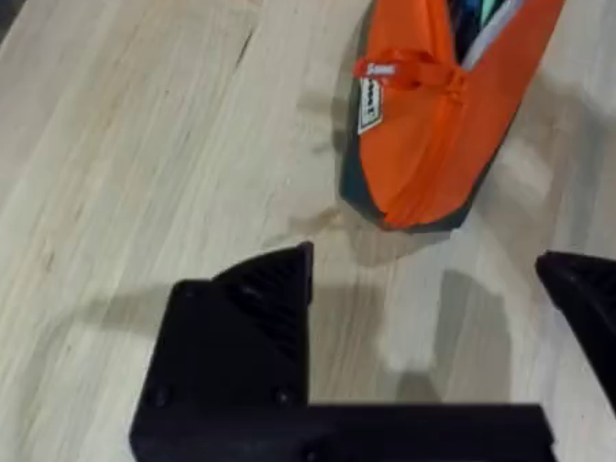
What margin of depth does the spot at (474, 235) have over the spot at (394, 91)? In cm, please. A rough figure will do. 5
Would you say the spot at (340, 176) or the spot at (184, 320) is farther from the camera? spot at (340, 176)
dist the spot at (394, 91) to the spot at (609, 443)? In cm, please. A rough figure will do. 24
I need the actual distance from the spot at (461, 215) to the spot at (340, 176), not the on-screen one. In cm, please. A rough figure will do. 8
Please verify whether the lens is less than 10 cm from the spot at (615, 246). No
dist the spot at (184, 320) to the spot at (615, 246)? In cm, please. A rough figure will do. 29
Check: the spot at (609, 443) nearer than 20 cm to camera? No
